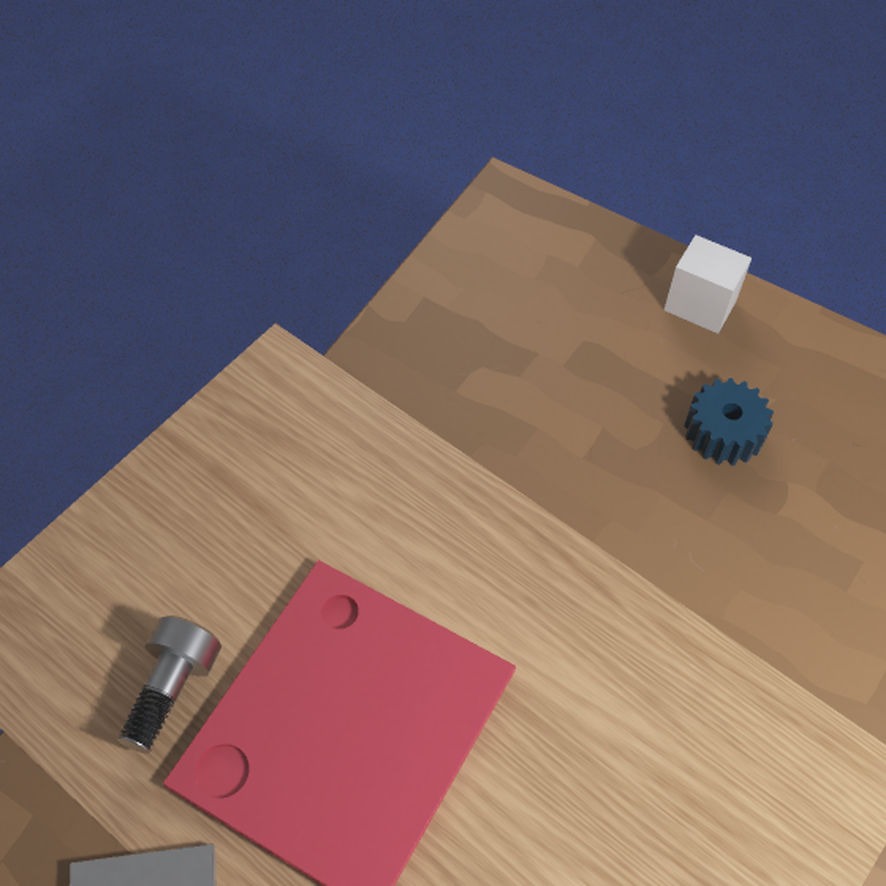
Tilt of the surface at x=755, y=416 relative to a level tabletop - 0 degrees
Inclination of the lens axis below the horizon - 58 degrees
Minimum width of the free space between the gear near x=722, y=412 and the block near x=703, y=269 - 5.3 centimetres
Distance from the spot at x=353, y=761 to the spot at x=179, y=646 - 11.1 centimetres
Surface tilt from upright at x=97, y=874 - 90 degrees
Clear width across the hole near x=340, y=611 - 2.1 centimetres
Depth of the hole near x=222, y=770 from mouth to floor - 0.4 centimetres
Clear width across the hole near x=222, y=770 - 2.9 centimetres
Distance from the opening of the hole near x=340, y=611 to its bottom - 0.6 centimetres
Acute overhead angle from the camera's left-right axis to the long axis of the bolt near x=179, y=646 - 70 degrees
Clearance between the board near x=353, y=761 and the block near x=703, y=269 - 27.9 centimetres
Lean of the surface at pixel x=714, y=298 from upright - 0 degrees
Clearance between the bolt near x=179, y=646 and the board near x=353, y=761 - 1.3 centimetres
